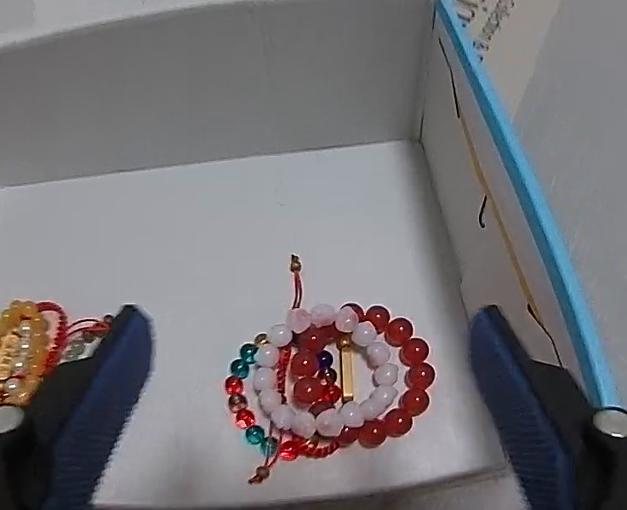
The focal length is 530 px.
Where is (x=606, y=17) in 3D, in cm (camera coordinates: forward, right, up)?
(43.3, 30.1, 23.2)

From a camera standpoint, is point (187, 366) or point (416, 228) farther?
point (416, 228)

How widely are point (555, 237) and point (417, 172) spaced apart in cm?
17.2

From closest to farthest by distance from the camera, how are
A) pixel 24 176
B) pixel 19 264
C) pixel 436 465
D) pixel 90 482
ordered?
pixel 90 482 < pixel 436 465 < pixel 19 264 < pixel 24 176

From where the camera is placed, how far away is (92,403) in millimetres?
85

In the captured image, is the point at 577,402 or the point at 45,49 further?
the point at 45,49

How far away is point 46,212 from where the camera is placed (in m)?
0.336

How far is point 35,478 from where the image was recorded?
6.8 cm

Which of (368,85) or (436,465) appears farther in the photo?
(368,85)

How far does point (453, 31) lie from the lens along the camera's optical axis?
0.775 feet

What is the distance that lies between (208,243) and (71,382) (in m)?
0.233

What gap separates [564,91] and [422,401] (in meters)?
0.276

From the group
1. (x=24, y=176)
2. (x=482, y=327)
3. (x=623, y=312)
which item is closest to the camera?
(x=482, y=327)

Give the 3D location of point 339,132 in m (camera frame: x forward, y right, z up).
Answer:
(0.338, 0.017, 0.080)

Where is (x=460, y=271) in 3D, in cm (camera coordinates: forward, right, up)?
(28.9, 8.3, -1.0)

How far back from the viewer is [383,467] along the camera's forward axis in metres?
0.246

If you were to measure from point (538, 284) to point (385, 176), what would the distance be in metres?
0.171

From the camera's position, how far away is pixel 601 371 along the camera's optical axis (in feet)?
0.476

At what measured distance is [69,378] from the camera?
0.088 m

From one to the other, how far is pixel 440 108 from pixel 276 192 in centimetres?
11.6

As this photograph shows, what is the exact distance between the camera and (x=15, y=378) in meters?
0.269

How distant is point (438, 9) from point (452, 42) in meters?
0.027

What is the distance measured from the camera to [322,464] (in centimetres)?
24.8
